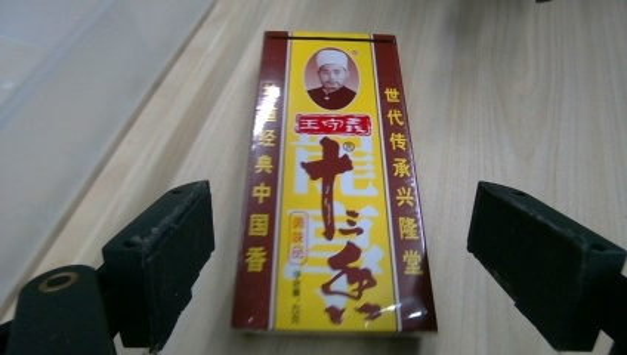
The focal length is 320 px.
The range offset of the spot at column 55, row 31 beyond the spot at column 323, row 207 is 3 in.
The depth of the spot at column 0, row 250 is 4 in.
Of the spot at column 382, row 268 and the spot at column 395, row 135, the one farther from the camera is the spot at column 395, row 135.
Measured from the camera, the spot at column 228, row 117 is 6 in away.
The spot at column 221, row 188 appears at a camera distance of 5 in.
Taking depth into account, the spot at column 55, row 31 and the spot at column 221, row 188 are 5 in apart.
